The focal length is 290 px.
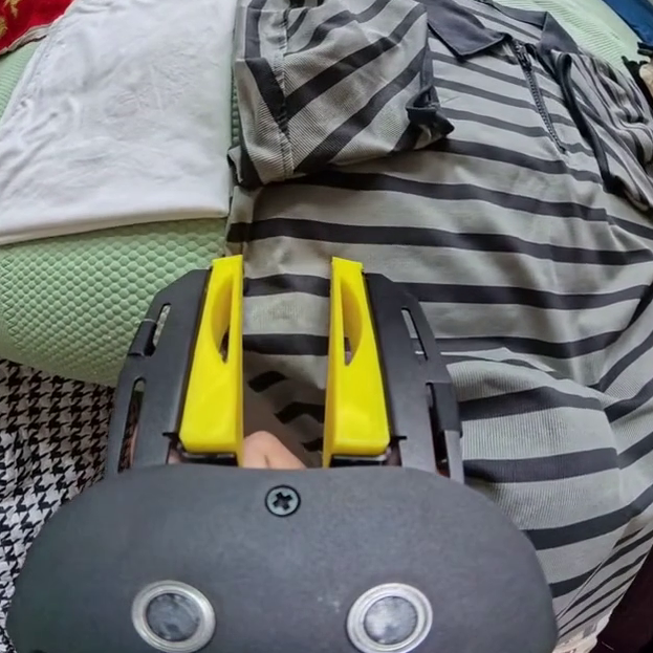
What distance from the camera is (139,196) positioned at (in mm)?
162

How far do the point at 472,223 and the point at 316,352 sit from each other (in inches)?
5.51

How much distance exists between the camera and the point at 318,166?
164 mm

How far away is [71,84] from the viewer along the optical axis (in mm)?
149

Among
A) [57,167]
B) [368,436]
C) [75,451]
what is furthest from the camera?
[75,451]

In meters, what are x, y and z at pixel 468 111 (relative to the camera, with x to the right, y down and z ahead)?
(0.127, -0.172, 0.191)

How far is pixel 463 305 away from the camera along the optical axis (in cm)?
19.0

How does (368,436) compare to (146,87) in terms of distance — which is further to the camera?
(146,87)

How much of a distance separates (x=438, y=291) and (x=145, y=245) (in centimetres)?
20.1

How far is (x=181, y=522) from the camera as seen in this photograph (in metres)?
0.046

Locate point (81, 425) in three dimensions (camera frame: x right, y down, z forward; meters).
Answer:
(-0.398, 0.186, 0.373)

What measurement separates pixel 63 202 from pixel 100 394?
0.390m

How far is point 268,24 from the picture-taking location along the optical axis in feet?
0.476

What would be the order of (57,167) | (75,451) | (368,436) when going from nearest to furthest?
(368,436) → (57,167) → (75,451)

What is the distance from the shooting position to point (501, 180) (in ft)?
0.622

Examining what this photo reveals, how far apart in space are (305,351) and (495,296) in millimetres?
136

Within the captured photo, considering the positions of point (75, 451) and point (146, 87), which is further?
point (75, 451)

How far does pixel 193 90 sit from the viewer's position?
0.164 meters

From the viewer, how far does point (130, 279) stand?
169 millimetres

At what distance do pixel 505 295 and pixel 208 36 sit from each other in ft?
1.061

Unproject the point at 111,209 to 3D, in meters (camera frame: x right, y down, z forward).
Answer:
(-0.150, -0.078, 0.159)

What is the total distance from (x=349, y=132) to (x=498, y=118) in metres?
0.151
